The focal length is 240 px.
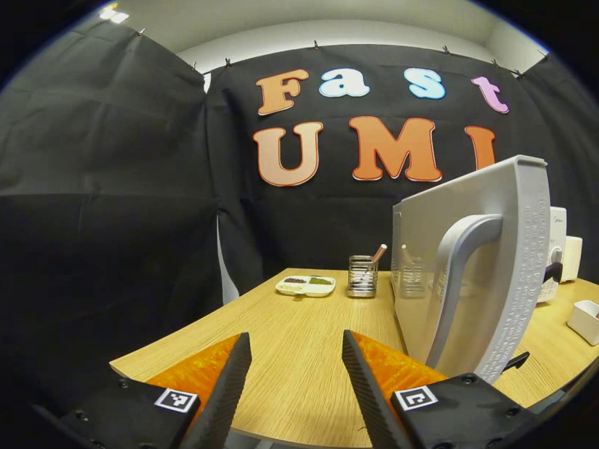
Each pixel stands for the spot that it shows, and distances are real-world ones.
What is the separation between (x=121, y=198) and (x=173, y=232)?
26.7 cm

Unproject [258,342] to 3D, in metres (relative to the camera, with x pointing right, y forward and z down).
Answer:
(-0.065, 0.321, 0.214)

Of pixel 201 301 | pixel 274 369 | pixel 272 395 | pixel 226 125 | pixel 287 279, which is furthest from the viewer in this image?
pixel 226 125

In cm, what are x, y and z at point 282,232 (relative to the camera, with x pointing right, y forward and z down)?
(-7.4, 103.1, 3.8)

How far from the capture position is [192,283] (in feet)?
2.84

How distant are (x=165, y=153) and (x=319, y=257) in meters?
0.83

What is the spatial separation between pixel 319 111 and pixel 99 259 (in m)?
1.07

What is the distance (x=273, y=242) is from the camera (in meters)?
1.06

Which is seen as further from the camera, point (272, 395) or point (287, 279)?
point (287, 279)

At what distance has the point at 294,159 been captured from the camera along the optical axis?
0.97 meters

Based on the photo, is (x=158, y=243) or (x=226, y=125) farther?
(x=226, y=125)

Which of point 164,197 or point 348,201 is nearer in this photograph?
point 164,197

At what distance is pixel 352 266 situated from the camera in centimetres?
60.7

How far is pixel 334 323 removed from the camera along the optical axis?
404 millimetres

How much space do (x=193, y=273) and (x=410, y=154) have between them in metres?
1.07

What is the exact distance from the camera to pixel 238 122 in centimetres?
106.0

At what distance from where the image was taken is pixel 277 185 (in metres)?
1.01

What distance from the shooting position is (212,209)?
40.49 inches

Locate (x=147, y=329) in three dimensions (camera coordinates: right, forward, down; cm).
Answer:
(-53.4, 60.6, 41.3)

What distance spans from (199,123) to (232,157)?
0.924 feet

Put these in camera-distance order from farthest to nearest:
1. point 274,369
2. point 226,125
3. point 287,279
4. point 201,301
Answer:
point 226,125 > point 201,301 > point 287,279 > point 274,369

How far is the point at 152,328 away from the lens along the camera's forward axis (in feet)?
2.06

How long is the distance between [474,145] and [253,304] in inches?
43.39
